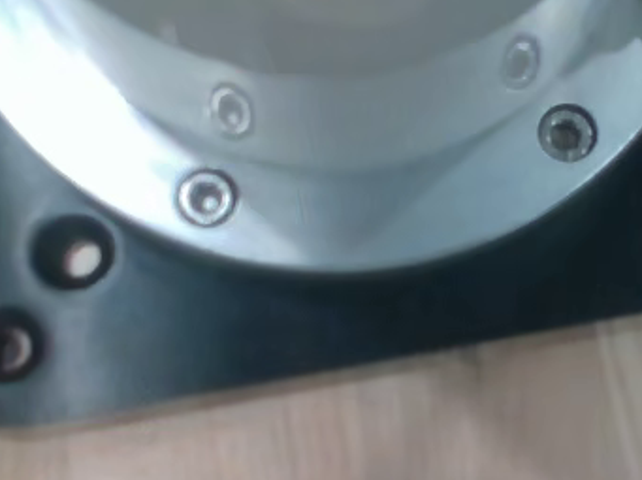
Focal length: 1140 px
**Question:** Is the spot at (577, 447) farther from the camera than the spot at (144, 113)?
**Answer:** Yes.

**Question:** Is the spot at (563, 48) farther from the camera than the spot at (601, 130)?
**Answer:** No.

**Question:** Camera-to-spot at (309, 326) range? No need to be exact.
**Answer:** 17 cm.

